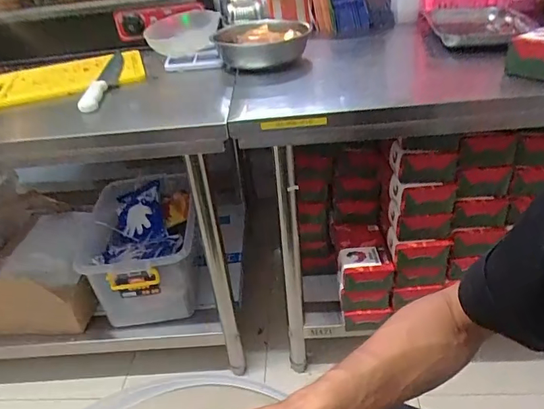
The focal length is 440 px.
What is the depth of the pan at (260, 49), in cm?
97.0
